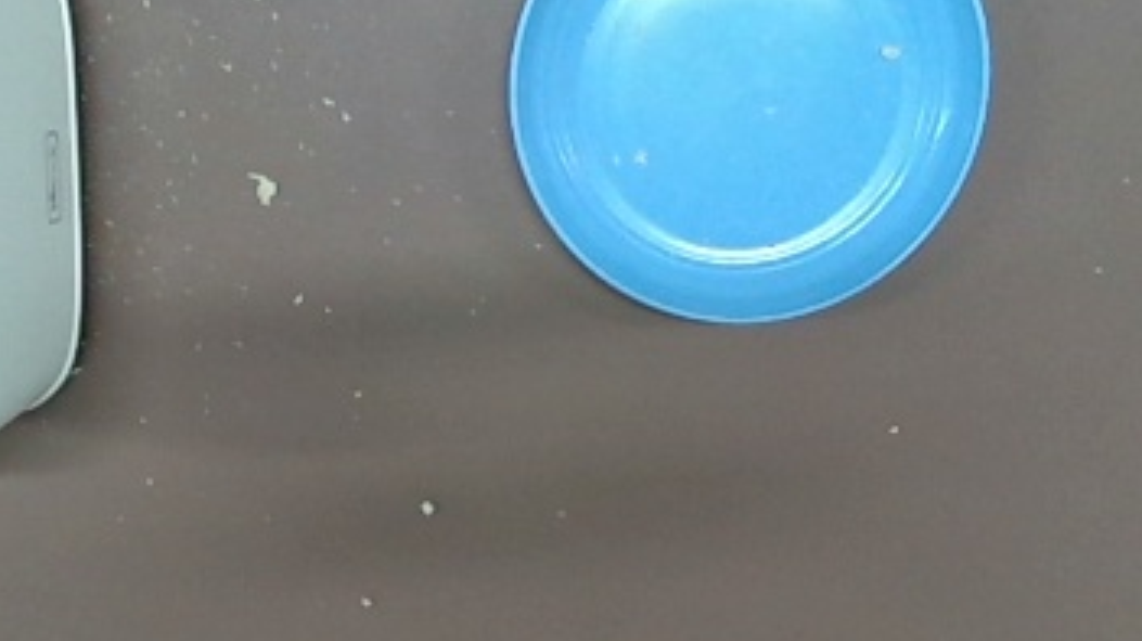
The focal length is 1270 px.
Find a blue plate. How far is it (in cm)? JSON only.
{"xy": [756, 40], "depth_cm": 53.3}
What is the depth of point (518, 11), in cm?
54.0
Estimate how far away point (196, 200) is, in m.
0.565
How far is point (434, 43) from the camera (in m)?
0.545
